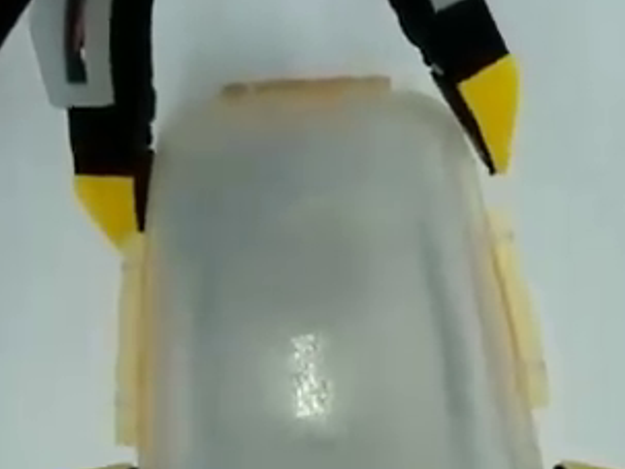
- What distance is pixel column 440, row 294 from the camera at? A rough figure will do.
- 15 cm.
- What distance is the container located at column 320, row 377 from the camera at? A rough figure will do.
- 14 cm.
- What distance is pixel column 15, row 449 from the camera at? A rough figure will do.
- 16 cm.
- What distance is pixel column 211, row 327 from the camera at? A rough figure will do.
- 14 cm.
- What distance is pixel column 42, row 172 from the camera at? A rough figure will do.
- 23 cm.
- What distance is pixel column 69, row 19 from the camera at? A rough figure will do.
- 10 cm.
